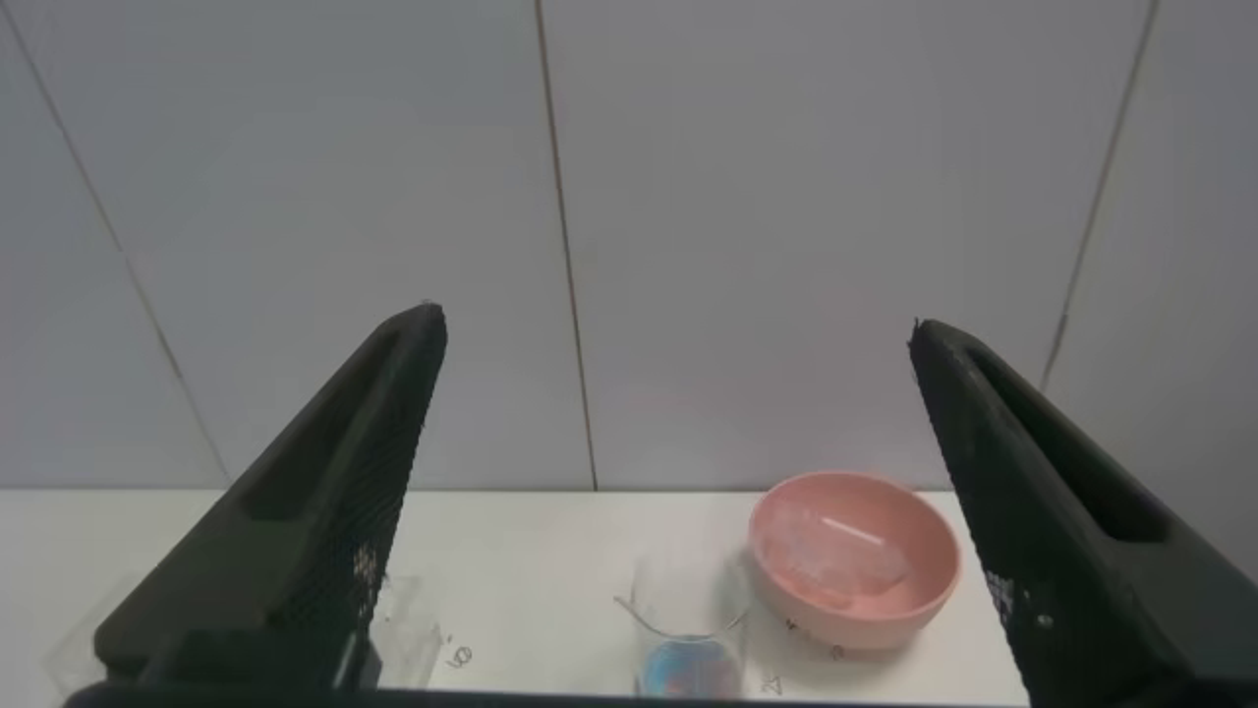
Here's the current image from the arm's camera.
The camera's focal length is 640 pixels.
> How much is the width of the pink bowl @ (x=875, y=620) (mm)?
146 mm
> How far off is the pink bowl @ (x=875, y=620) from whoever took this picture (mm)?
405 mm
